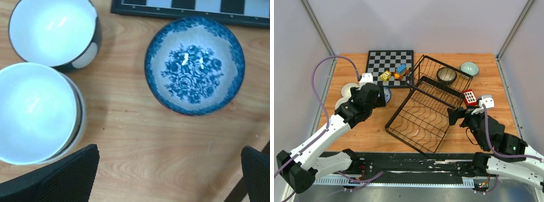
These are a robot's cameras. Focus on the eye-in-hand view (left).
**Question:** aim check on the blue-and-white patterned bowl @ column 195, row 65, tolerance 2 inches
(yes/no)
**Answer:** no

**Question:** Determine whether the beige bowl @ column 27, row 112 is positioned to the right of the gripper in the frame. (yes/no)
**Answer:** no

